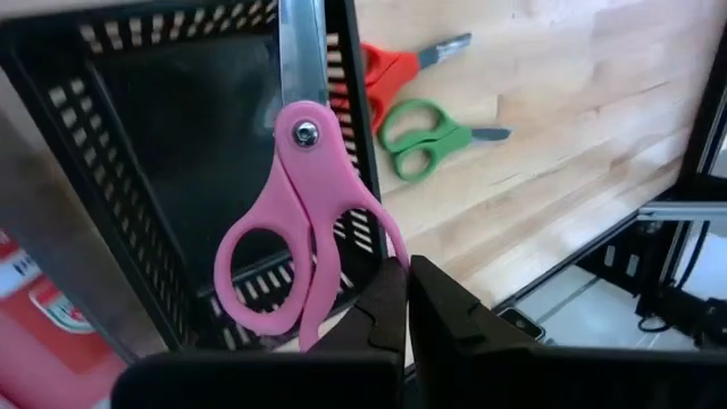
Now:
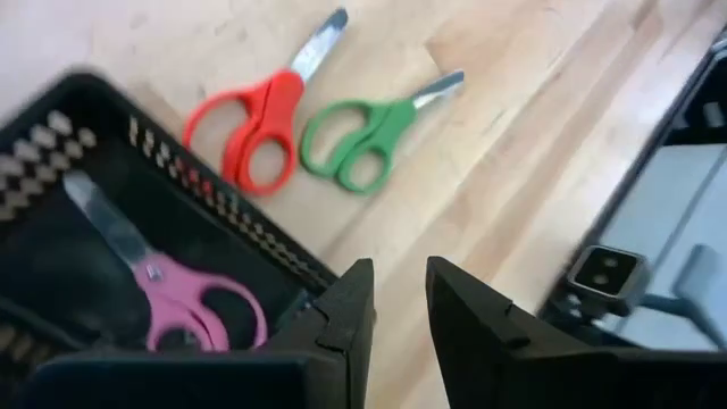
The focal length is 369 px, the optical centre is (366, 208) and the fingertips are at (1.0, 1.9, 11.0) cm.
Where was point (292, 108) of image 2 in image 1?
[399, 85]
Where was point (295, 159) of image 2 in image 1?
[376, 125]
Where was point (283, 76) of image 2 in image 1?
[408, 58]
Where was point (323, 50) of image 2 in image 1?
[442, 56]
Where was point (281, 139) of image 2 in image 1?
[377, 103]
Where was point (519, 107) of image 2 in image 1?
[524, 178]
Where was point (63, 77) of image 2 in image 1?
out of view
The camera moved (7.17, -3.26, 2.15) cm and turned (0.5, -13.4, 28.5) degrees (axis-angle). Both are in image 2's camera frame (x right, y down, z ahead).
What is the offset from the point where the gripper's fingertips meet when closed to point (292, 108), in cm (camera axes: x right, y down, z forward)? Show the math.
Match in image 1: (399, 85)
Lens distortion: small
With the camera's turn undone = (399, 85) rotated by (-0.5, 13.4, -28.5) degrees = (420, 63)
Disparity in x = 420 - 292 = 128 px
Pixels from centre = 420 - 366 = 54 px
Depth = (focal length * move right - pixels from centre * move ahead) / disparity = (369 * 7.17 - 54 * 2.15) / 128 = (2645.73 - 116.1) / 128 = 2529.63 / 128 = 19.8 cm
Right of the camera = (x - centre x) * depth / focal length = (292 - 366) * 19.8 / 369 = -4.0 cm
Down from the camera = (y - centre y) * depth / focal length = (108 - 208) * 19.8 / 369 = -5.4 cm
From the fingertips = (right, down, depth) - fingertips = (-4.0, -5.4, 19.8) - (1.0, 1.9, 11.0) = (-5.0, -7.3, 8.8) cm
Between the fingers? no
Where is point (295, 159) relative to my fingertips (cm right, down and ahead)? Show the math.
Match in image 1: (376, 125)
Lens distortion: small
With the camera's turn undone = (376, 125) rotated by (-0.5, 13.4, -28.5) degrees = (419, 111)
Disparity in x = 419 - 295 = 124 px
Pixels from centre = 419 - 366 = 53 px
Depth = (focal length * move right - pixels from centre * move ahead) / disparity = (369 * 7.17 - 53 * 2.15) / 124 = (2645.73 - 113.95) / 124 = 2531.78 / 124 = 20.4 cm
Right of the camera = (x - centre x) * depth / focal length = (295 - 366) * 20.4 / 369 = -3.9 cm
Down from the camera = (y - centre y) * depth / focal length = (159 - 208) * 20.4 / 369 = -2.7 cm
From the fingertips = (right, down, depth) - fingertips = (-3.9, -2.7, 20.4) - (1.0, 1.9, 11.0) = (-4.9, -4.6, 9.4) cm
Between the fingers? no
